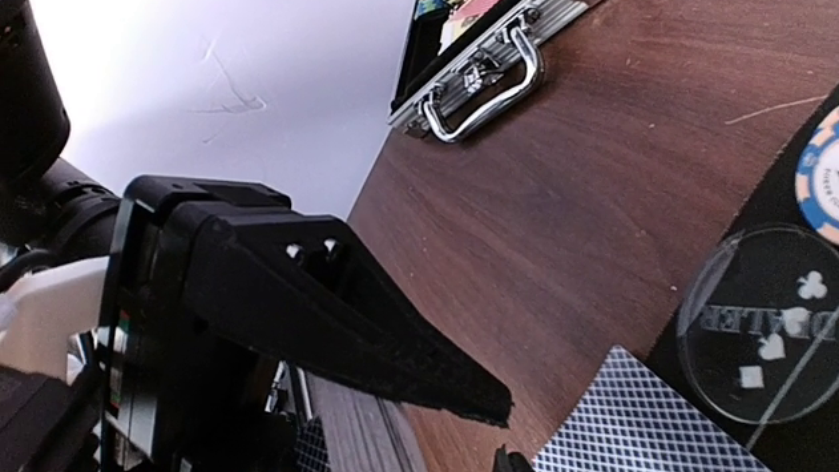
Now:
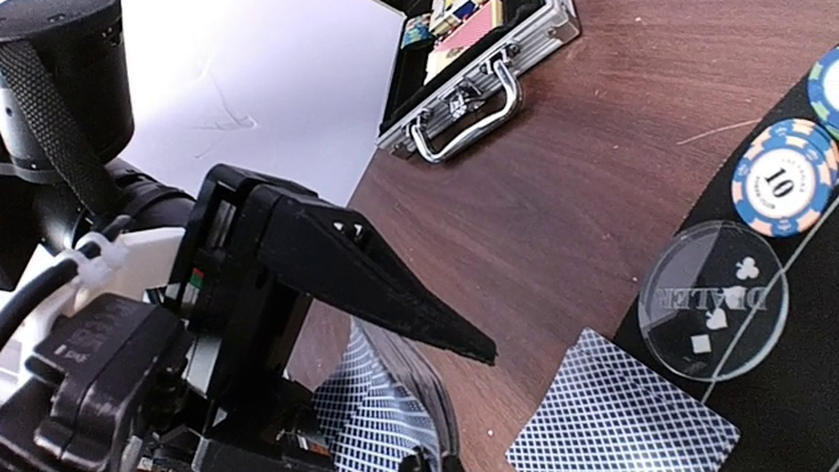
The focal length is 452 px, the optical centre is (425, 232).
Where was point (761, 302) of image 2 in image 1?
[828, 330]
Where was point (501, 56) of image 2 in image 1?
[519, 22]
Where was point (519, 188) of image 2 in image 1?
[541, 172]
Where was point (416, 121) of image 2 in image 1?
[429, 97]
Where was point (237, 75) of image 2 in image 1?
[243, 54]
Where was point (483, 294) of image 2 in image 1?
[499, 294]
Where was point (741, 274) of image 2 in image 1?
[804, 292]
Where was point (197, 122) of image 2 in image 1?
[203, 106]
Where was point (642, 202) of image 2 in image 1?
[684, 194]
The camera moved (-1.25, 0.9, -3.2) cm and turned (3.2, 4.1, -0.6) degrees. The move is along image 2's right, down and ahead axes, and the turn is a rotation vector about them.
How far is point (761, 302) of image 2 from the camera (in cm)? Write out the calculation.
Match in image 1: (828, 330)
Lens distortion: too large to triangulate
Depth ≈ 12.6 cm
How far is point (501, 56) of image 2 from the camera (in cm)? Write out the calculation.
Match in image 1: (519, 22)
Lens distortion: too large to triangulate
Depth ≈ 28.8 cm
